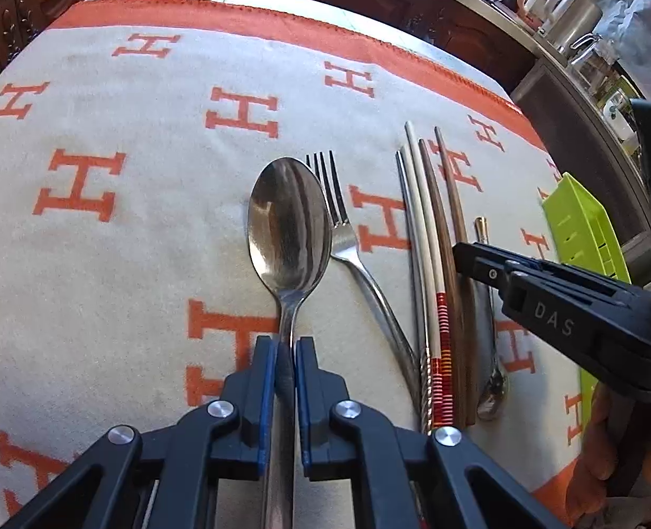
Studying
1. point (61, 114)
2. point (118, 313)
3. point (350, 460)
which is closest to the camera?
point (350, 460)

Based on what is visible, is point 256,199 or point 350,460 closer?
point 350,460

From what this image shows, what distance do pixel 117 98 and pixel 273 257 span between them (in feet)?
0.493

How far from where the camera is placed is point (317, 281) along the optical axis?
0.468ft

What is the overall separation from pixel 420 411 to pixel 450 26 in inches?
35.10

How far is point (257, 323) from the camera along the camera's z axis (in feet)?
0.439

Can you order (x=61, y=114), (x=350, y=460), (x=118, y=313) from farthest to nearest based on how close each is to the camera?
(x=61, y=114) > (x=118, y=313) > (x=350, y=460)

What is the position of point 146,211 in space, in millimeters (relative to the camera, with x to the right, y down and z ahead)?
(-83, -25, 135)

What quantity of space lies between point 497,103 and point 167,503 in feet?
1.757

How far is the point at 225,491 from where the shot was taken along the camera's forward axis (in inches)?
3.88

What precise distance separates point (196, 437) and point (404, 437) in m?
0.053

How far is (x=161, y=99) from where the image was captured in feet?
0.549

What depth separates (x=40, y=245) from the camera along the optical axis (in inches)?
4.18

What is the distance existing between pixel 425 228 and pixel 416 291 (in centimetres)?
4.3

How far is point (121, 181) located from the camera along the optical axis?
0.445 ft

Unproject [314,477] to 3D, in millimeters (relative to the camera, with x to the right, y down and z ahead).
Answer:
(-1, 53, 68)

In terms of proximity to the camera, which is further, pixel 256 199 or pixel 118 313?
pixel 256 199

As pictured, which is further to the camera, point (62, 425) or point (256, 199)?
point (256, 199)

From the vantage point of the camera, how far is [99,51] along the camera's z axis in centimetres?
16.9

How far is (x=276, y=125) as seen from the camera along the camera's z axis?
190 millimetres

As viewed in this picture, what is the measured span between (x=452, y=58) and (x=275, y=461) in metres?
0.567

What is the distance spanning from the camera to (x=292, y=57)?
0.778 feet

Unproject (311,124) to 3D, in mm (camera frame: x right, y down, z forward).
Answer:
(-8, -94, 203)
